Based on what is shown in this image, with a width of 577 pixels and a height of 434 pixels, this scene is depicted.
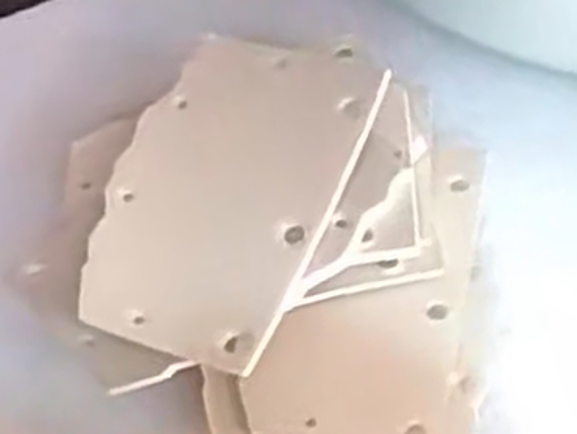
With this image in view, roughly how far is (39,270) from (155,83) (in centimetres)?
6.0

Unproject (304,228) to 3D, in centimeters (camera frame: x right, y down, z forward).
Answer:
(0.4, 0.3, 27.2)

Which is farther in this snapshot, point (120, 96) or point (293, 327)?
point (120, 96)

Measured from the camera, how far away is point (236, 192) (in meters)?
0.28

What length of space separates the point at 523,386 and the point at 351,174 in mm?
63

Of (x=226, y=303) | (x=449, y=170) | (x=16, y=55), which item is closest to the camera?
(x=226, y=303)

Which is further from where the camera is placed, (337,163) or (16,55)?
(16,55)

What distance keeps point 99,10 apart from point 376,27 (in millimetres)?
82

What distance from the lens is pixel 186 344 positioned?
262 mm

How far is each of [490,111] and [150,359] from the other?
111mm

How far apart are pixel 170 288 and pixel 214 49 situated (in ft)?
0.23

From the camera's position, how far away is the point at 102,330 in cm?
26.7

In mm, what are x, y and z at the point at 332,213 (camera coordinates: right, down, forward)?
(10, -1, 275)

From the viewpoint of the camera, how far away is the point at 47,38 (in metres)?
0.34

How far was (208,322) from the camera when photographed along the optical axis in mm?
263

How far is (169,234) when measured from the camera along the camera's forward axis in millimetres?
277

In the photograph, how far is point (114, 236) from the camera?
0.914ft

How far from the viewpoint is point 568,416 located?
0.27 m

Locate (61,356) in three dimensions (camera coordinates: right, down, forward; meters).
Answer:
(-0.051, 0.031, 0.273)

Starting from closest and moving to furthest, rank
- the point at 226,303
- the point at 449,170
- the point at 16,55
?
the point at 226,303, the point at 449,170, the point at 16,55

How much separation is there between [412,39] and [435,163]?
0.04m

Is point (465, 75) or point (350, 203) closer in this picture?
point (350, 203)

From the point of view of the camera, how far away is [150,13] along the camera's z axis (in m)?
0.34
